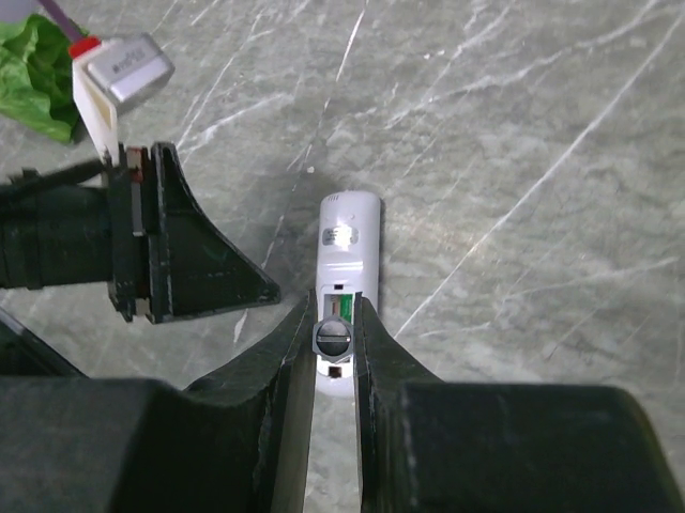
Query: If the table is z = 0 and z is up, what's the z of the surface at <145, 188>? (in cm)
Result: Its height is 12.2cm.
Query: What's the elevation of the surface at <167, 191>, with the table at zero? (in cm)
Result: Its height is 11.5cm.
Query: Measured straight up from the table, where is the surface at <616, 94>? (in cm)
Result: Its height is 0.0cm.
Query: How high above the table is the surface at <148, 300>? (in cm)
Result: It's 11.7cm up.
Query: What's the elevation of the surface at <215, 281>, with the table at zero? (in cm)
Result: Its height is 7.7cm.
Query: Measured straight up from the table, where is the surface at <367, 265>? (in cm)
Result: It's 1.8cm up.
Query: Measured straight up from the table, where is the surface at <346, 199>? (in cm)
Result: Its height is 2.1cm.
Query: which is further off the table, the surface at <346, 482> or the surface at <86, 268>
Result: It's the surface at <86, 268>.
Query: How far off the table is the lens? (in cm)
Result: The camera is at 27.8cm.
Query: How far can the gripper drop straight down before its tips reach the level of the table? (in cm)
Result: The tips are 14.3cm up.
